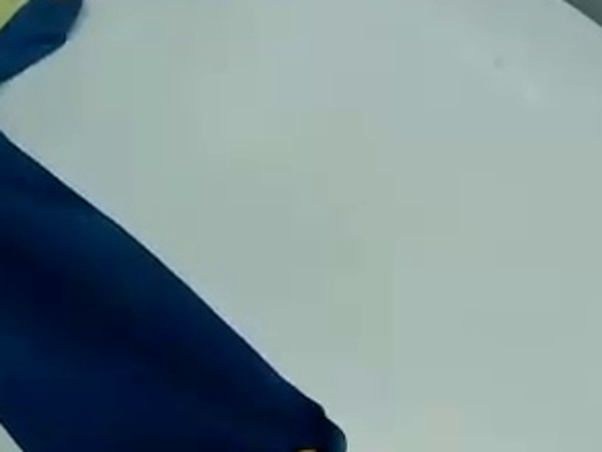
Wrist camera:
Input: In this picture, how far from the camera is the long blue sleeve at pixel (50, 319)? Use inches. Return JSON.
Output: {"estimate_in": 5.1}
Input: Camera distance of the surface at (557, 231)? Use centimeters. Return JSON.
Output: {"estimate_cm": 22.7}
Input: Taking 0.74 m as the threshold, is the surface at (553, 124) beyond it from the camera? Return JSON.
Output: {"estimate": false}
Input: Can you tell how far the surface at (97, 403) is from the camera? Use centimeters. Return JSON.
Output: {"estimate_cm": 11.9}
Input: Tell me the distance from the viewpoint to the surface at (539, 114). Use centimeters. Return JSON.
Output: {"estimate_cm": 31.0}
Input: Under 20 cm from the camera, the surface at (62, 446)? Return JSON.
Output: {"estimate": true}
